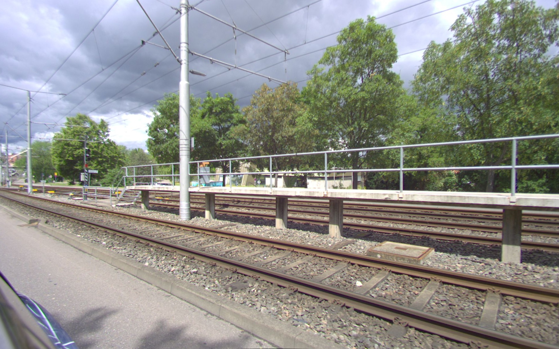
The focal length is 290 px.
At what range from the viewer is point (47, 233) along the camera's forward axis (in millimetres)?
7820

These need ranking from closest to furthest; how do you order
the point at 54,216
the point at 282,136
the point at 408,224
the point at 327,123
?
the point at 408,224, the point at 54,216, the point at 327,123, the point at 282,136

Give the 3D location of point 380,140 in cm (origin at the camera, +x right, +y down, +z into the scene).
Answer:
(641, -195, 1770)

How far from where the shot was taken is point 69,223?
9.90 meters

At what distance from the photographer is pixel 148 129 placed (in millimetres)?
30580

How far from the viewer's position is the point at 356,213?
10.6 meters

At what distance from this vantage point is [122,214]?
37.1ft

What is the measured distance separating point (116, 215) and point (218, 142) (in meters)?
14.7

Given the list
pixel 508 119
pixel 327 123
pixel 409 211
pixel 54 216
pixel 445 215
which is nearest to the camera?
pixel 445 215

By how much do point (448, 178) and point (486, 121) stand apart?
19.9 meters

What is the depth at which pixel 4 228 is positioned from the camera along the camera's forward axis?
8883mm

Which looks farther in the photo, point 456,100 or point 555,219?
point 456,100

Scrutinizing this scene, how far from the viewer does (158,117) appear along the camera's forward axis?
3098cm

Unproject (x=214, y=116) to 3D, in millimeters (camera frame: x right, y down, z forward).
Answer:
(-5333, -4861, 25520)

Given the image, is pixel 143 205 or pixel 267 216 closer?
pixel 267 216

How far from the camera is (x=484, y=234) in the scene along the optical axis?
22.5 feet

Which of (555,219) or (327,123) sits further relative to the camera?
(327,123)

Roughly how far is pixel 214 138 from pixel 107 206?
12047 millimetres

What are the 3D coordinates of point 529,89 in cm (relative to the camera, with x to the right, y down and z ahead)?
(1163, -372, 1327)

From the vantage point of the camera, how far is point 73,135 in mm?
59459

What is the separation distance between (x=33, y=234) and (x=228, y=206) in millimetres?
7259

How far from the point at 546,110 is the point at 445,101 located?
3.95 m

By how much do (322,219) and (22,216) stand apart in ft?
35.9
